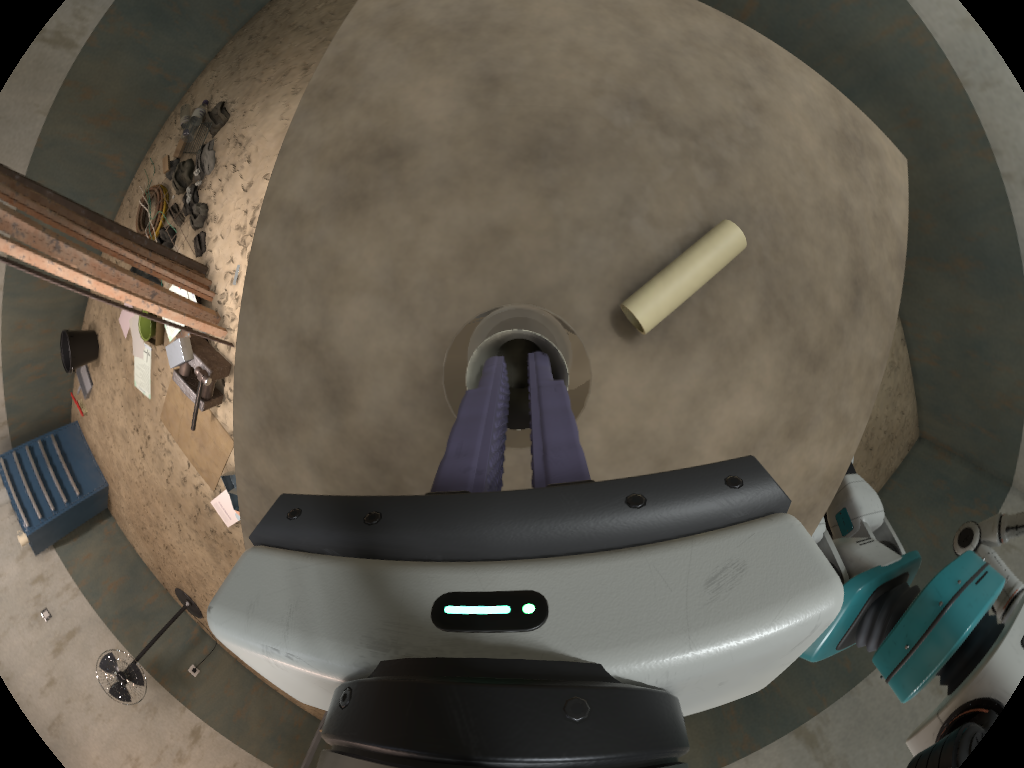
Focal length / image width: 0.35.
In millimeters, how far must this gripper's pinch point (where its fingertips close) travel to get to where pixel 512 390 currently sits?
31

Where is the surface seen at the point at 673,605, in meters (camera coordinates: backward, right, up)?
(-0.044, 0.025, -0.035)

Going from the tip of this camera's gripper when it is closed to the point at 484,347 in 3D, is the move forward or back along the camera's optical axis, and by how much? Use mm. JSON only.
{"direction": "back", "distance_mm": 19}

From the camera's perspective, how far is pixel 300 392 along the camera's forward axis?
0.949 feet

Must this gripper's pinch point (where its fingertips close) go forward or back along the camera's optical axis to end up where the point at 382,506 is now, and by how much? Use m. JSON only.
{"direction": "back", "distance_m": 0.131}

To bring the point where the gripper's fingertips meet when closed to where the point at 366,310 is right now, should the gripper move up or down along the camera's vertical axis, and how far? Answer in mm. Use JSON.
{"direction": "up", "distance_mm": 54}

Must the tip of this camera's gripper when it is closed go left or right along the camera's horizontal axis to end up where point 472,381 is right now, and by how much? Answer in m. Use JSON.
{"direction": "left", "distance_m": 0.025}

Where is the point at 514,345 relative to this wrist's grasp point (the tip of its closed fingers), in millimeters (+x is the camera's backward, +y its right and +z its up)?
(-27, -2, 19)

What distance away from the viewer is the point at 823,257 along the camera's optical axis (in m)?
0.236

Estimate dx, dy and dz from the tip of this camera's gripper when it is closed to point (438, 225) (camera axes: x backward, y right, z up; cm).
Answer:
(-4.4, -6.1, 11.6)

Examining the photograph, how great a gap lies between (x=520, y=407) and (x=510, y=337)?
43 millimetres

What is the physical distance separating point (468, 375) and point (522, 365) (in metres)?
0.058

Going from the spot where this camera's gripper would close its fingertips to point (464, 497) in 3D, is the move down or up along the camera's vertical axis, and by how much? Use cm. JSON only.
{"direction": "down", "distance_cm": 3.2}

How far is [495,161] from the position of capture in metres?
0.238

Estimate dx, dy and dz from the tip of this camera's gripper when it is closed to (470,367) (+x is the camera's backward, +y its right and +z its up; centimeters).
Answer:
(2.0, -2.6, 0.3)

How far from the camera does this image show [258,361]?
0.933 feet

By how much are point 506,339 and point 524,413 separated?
0.155 feet

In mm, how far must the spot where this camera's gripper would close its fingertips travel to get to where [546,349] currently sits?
22

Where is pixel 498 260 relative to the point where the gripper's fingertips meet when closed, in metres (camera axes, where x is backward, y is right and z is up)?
(-0.049, -0.014, 0.087)

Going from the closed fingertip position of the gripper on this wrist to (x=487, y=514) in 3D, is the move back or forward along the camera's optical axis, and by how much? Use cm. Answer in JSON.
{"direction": "back", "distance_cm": 13.6}
